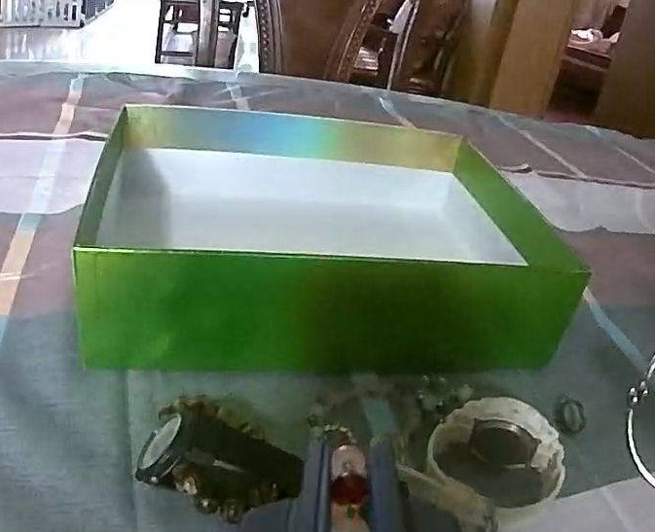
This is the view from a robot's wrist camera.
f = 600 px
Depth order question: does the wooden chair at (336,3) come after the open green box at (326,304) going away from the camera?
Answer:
yes
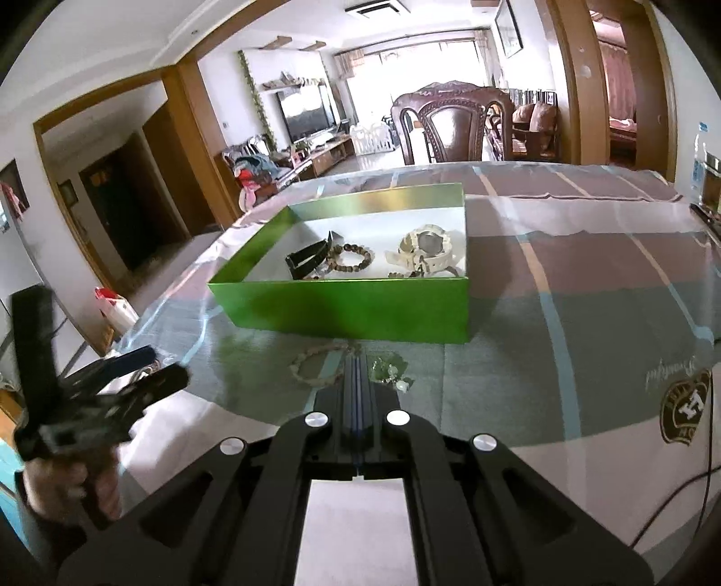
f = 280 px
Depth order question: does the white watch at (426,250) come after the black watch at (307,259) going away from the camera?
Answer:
no
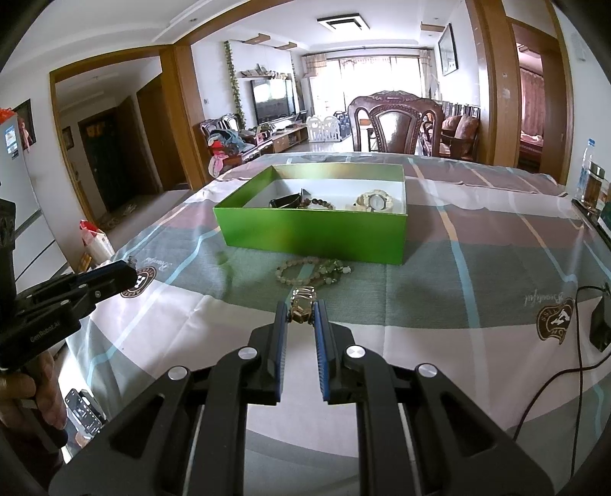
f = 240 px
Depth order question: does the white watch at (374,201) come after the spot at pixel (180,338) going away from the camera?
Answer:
yes
